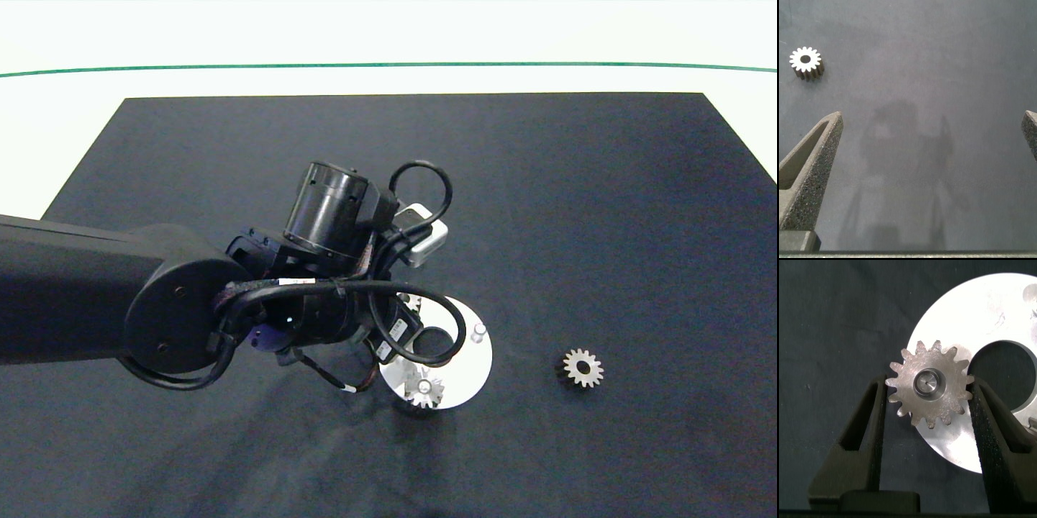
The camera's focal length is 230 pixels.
Figure out whether the spot at pixel (1007,348) or the small silver metal spur gear @ (930,393) is nearer the camera. Answer in a sentence. -> Looking at the small silver metal spur gear @ (930,393) and the spot at pixel (1007,348), the camera sits closer to the small silver metal spur gear @ (930,393).
Figure out whether the spot at pixel (924,303) or the spot at pixel (908,383) is nearer the camera. Answer in a sentence. -> Looking at the spot at pixel (908,383) and the spot at pixel (924,303), the camera sits closer to the spot at pixel (908,383).
Figure out whether the spot at pixel (884,352) or the spot at pixel (1029,443) is nearer the camera. Answer in a sentence. -> Looking at the spot at pixel (1029,443) and the spot at pixel (884,352), the camera sits closer to the spot at pixel (1029,443).
